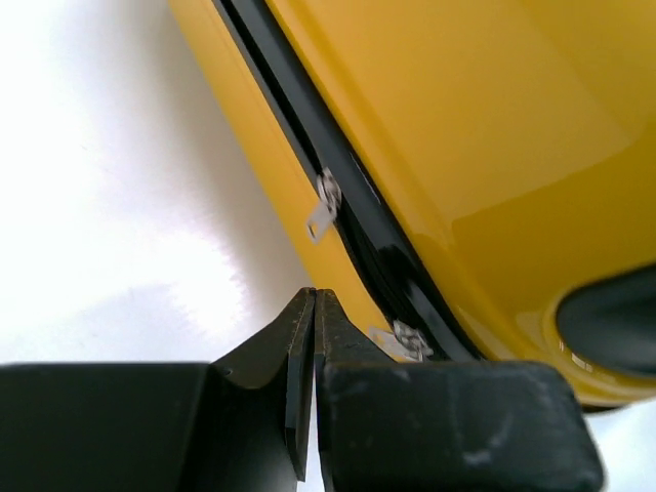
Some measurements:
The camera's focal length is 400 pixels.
**Question:** Quick one: depth of the surface at <39, 44>? Give it in cm.
**Answer:** about 26.5cm

**Question:** Is the surface at <536, 282> more distant from the camera than 5.7cm?
**Answer:** yes

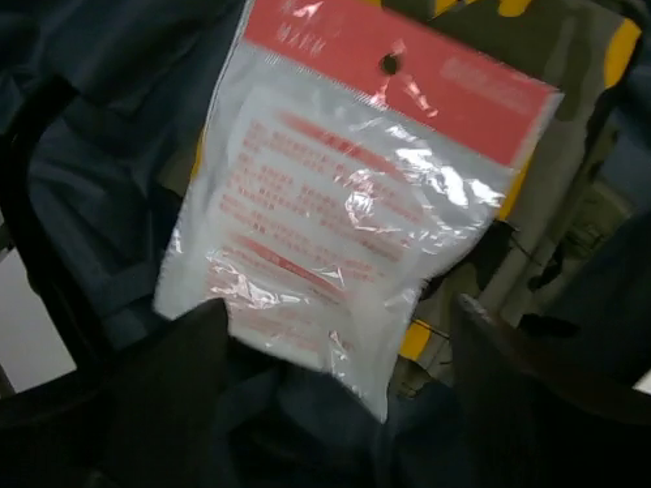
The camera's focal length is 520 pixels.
**Question:** Quick one: depth of the surface at <86, 371>? Give it in cm.
**Answer:** about 9.6cm

**Question:** Is the surface at <115, 484> more distant from the camera than 17cm?
**Answer:** no

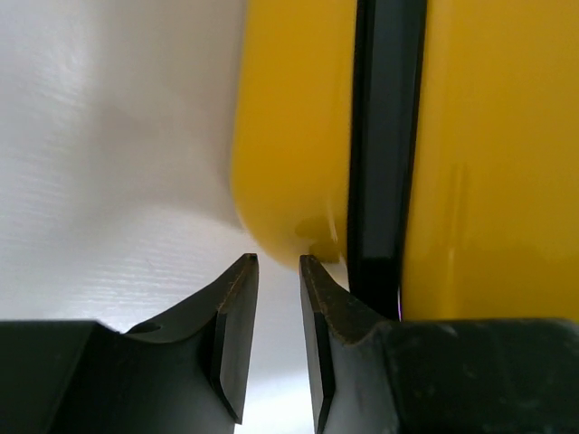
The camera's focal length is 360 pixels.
**Question:** Quick one: depth of the surface at <339, 251>? Give it in cm.
**Answer:** about 15.5cm

**Question:** Is the surface at <94, 258> more distant from the camera than 20cm?
**Answer:** no

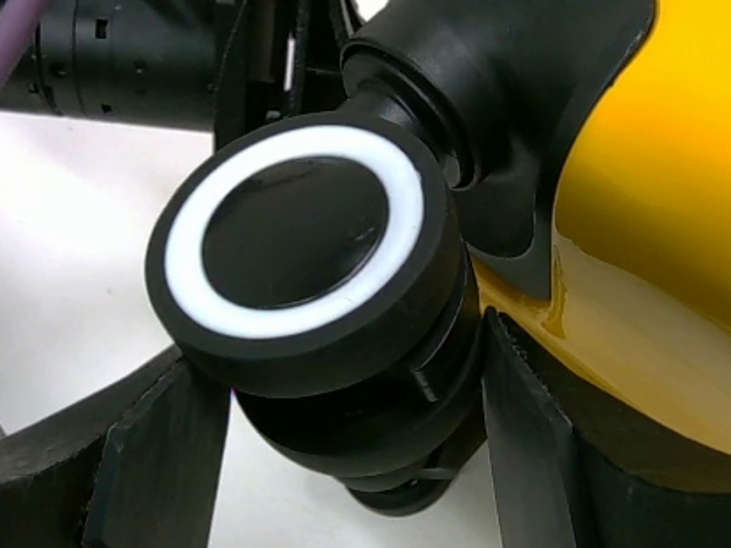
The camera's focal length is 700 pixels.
**Question:** Quick one: depth of the surface at <561, 205>? Give it in cm.
**Answer:** about 14.2cm

**Question:** Is the surface at <418, 279> more distant from the camera than 20cm?
**Answer:** no

